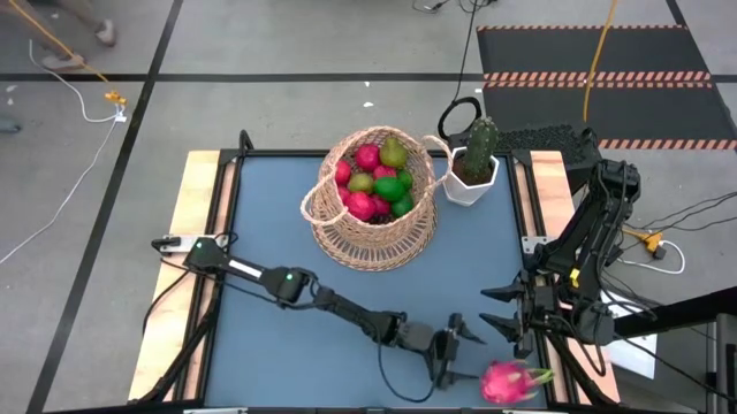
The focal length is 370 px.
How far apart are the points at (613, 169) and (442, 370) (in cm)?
57.5
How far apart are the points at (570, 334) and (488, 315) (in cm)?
15.7
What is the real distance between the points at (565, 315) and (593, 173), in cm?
29.9
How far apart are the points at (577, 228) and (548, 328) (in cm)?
25.3
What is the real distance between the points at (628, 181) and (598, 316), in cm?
28.1
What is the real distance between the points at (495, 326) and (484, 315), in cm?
3.1
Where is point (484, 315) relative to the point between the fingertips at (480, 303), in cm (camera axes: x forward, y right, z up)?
-2.6, -0.1, -1.8
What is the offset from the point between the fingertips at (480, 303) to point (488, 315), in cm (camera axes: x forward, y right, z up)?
-2.8, 0.7, -1.8
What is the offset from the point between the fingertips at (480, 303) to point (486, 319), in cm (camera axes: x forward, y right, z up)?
-2.3, 0.5, -2.6
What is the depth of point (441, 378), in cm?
83.9
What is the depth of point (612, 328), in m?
0.631
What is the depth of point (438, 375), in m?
0.849
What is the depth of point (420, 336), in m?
0.803
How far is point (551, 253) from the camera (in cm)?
88.5
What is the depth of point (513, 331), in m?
0.709
